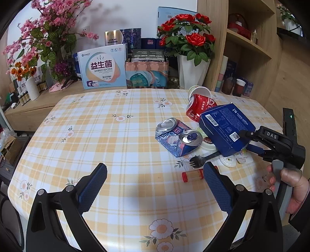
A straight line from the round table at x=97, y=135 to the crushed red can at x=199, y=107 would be 12.7 inches long.
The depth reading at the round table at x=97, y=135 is 11.6 inches.
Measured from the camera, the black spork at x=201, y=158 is 10.0 inches away.
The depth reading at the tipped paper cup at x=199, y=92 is 14.8 inches.
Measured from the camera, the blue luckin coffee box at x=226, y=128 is 10.0 inches away.
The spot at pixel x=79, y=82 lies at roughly 27.5 inches from the camera.
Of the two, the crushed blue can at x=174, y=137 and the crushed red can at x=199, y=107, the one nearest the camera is the crushed blue can.
